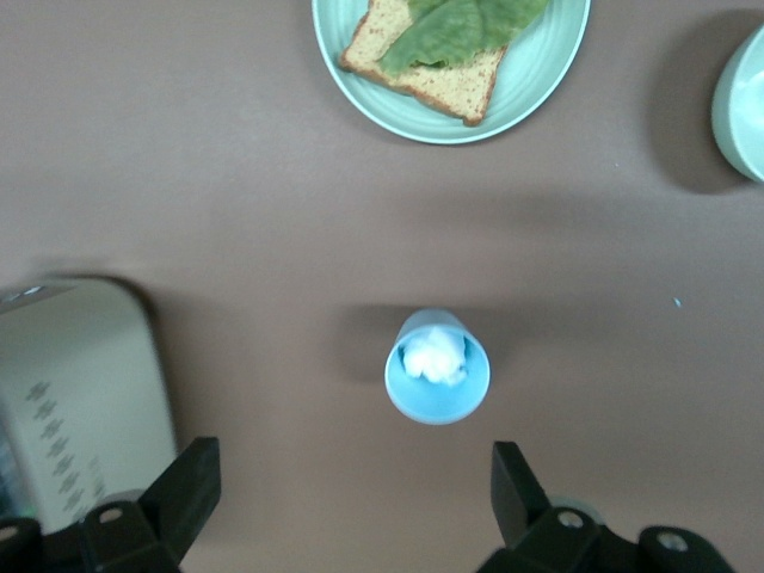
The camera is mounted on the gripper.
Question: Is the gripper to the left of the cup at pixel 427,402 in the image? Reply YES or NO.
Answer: YES.

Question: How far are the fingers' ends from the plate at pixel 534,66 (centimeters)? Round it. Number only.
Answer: 32

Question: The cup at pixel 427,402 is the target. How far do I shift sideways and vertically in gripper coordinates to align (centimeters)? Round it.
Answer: 4 to the right, 5 down

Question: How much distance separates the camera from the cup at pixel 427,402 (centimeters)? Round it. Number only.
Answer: 37

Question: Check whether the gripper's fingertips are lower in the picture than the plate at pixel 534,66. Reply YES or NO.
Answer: YES.

